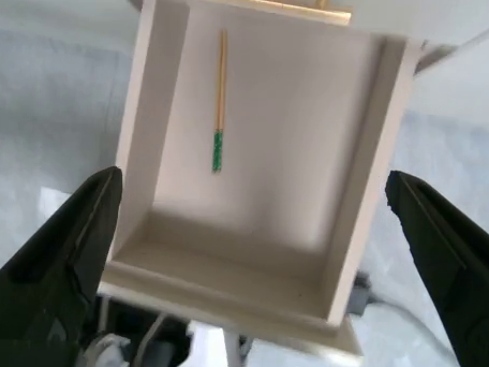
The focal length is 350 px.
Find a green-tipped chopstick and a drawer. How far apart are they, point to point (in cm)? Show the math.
Green-tipped chopstick: at (221, 103), depth ≈ 60.1 cm
Drawer: at (243, 307), depth ≈ 48.6 cm
Difference in the image plane ≈ 31.2 cm
Depth difference = 60.1 - 48.6 = 11.5 cm
Straight-line distance = sqrt(difference in the image plane^2 + depth difference^2) = sqrt(31.2^2 + 11.5^2) = 33.3 cm
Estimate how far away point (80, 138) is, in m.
1.027
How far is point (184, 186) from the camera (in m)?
0.630
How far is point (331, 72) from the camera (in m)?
0.556
